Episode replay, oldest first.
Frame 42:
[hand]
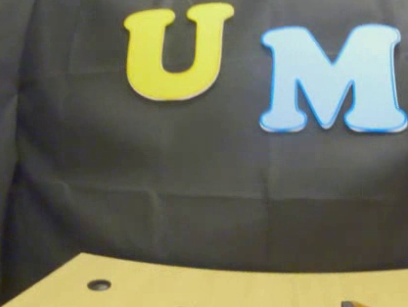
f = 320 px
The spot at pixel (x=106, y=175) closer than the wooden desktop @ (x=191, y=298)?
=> no
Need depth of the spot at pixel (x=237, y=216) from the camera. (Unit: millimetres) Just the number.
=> 901
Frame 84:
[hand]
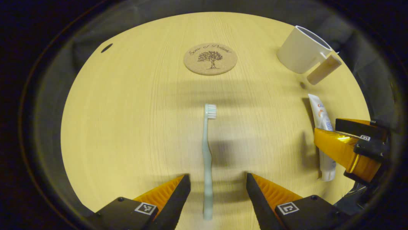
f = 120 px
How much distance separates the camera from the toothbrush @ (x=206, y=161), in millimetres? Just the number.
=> 154
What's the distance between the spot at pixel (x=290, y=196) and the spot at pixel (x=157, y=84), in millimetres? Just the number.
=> 257
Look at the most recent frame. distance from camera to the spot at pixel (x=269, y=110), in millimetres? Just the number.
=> 173
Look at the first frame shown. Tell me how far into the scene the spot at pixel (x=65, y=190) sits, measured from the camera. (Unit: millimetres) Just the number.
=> 1014
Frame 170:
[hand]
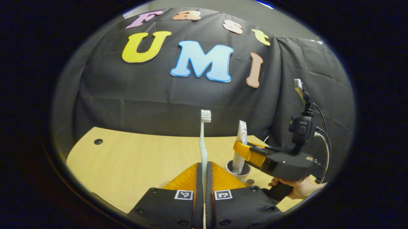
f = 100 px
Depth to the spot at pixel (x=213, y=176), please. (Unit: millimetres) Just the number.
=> 92
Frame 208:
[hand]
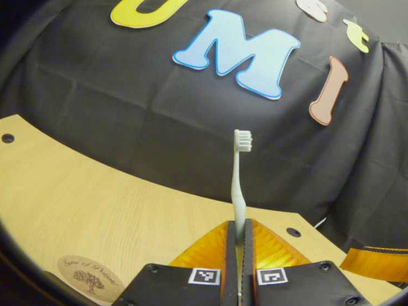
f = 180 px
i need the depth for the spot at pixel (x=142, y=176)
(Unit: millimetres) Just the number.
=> 636
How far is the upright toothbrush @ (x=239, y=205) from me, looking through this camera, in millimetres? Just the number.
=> 143
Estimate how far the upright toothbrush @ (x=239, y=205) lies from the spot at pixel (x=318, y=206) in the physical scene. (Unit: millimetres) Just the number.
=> 898
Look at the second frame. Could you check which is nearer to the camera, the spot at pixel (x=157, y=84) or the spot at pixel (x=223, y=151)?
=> spot at pixel (x=223, y=151)
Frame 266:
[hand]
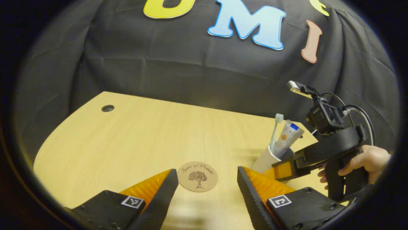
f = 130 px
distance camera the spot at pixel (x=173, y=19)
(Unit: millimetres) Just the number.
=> 530
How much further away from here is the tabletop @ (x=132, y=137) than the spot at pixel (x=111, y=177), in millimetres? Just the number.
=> 141
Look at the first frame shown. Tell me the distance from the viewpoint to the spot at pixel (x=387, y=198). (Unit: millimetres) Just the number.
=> 768
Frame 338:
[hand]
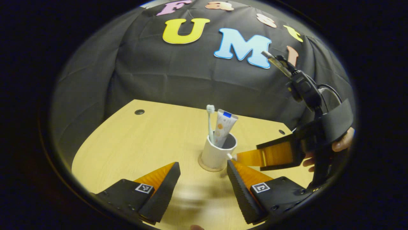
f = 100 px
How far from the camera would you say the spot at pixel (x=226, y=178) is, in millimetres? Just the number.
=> 251
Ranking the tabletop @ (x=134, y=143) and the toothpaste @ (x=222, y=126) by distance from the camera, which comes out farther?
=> tabletop
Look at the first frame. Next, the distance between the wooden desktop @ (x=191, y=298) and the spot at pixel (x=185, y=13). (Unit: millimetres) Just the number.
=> 982
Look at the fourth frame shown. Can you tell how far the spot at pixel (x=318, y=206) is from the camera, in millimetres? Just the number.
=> 761
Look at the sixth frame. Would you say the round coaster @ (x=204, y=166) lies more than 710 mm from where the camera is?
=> no
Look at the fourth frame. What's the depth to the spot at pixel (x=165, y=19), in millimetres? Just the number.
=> 488
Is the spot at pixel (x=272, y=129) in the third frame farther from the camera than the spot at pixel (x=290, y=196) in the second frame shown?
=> yes
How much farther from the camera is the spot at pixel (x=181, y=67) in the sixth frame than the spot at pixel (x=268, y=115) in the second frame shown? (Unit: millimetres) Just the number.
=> 490
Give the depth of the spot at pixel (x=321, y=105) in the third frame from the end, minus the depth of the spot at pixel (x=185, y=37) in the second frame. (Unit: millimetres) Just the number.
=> 338
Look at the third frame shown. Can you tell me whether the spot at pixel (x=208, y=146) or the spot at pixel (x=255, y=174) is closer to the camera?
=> spot at pixel (x=255, y=174)
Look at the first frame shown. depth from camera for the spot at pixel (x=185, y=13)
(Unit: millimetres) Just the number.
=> 988
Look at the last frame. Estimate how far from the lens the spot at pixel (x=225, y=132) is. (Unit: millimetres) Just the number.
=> 257
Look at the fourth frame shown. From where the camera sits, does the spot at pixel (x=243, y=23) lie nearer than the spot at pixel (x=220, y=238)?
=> no
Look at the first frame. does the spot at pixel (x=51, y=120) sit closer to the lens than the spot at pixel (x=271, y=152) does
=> no
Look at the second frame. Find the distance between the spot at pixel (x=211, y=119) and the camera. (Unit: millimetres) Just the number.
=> 175
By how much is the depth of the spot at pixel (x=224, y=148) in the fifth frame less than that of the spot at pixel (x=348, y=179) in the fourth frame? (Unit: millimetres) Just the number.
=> 302
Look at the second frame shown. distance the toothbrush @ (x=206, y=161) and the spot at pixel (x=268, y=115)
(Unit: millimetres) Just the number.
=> 123
